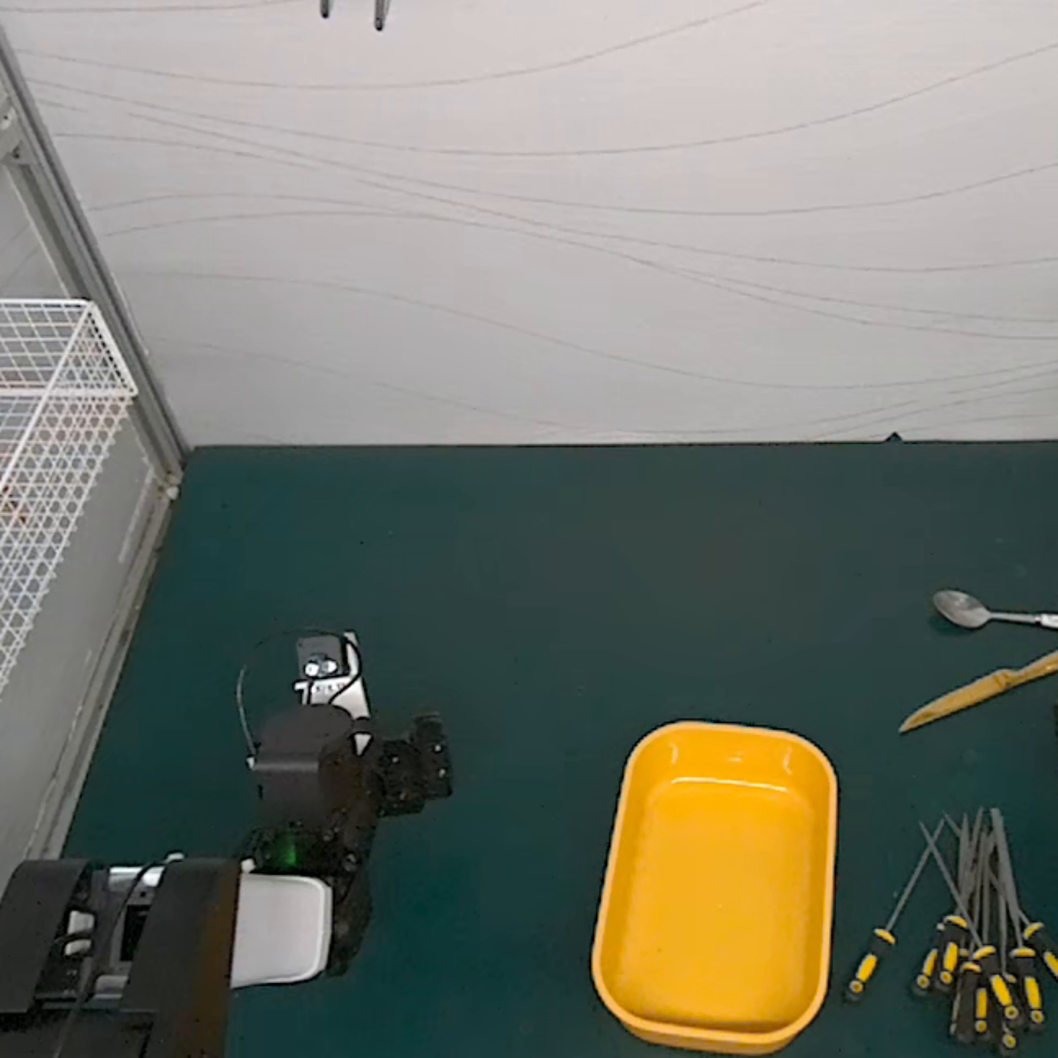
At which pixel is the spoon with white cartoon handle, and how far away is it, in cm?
(947, 604), 109.5 cm
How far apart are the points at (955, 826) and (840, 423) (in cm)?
46.6
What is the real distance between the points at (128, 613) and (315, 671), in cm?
46.8
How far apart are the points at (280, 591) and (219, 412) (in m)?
0.239
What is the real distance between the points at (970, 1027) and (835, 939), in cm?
11.7
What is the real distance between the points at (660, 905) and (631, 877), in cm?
3.1
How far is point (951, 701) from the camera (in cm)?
104.3
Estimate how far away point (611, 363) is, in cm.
122.6
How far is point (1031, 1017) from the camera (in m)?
0.854
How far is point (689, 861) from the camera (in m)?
0.941
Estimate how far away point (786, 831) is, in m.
0.953
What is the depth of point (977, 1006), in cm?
85.6
